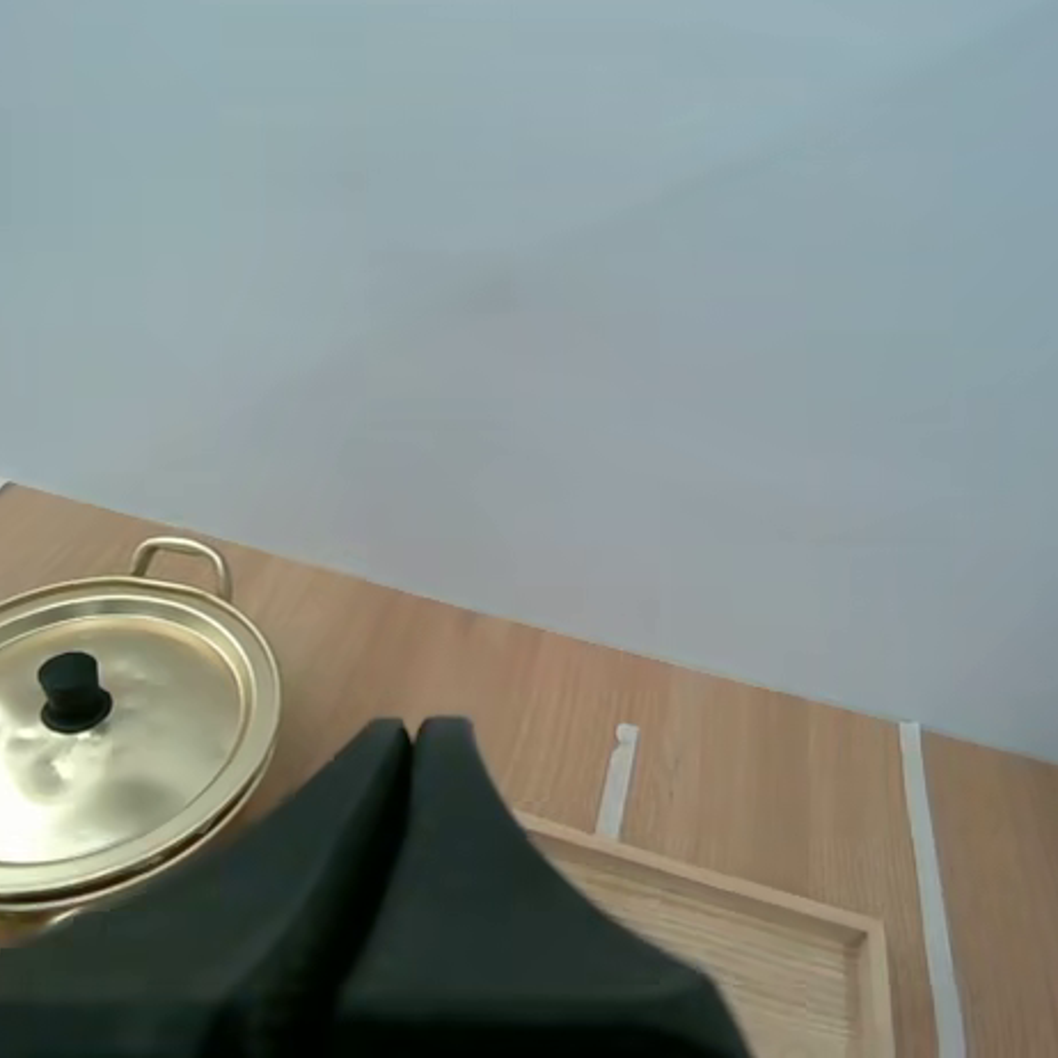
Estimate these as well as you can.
how long is the thing, the black knob at <79, 701>
[A] 3.3 cm
[B] 13.5 cm
[C] 6.7 cm
[D] 27.2 cm
Answer: A
